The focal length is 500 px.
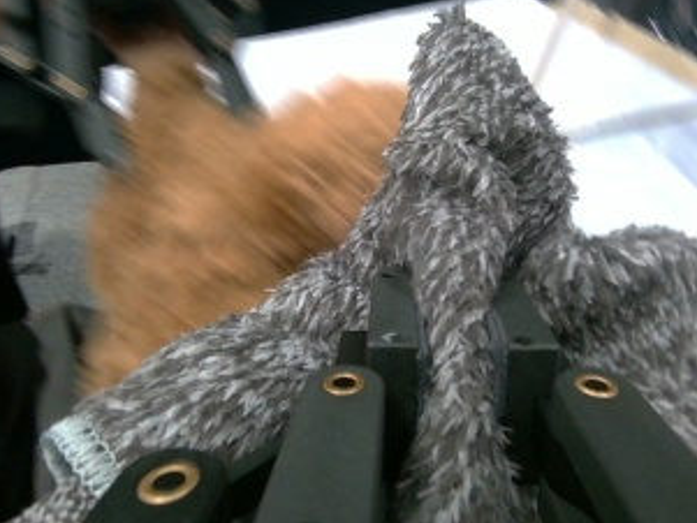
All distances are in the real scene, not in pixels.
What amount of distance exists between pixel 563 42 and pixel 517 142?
0.51 metres

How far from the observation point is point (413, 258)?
0.09 m

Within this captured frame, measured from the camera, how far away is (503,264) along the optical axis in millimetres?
94

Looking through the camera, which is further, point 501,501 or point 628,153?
point 628,153

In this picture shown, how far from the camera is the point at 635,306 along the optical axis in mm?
95

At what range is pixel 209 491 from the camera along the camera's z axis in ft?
0.18

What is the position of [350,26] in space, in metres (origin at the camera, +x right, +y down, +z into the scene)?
(0.004, -0.270, 0.581)

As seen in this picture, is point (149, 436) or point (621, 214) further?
point (621, 214)

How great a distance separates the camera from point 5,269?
0.54 metres

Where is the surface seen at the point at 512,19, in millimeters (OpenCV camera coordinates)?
(192, -282, 571)

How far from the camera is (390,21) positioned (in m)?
0.58

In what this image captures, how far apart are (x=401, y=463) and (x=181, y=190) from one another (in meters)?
0.15

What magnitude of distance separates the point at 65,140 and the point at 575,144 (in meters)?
1.29

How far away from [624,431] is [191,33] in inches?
9.20

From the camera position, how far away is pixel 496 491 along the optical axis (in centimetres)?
6.7

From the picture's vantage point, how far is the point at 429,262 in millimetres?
89
